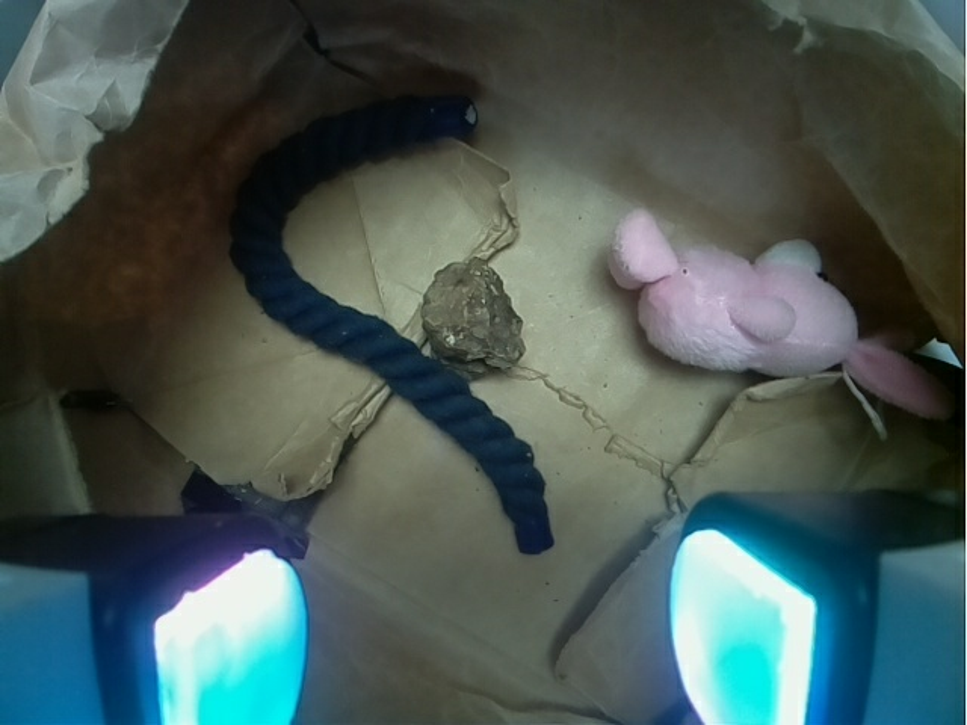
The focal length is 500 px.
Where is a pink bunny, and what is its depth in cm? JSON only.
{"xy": [739, 310], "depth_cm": 13.3}
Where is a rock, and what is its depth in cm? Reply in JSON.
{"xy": [472, 314], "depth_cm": 15.5}
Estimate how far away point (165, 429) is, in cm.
18.9
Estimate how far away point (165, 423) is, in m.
0.189
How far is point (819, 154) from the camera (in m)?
0.118
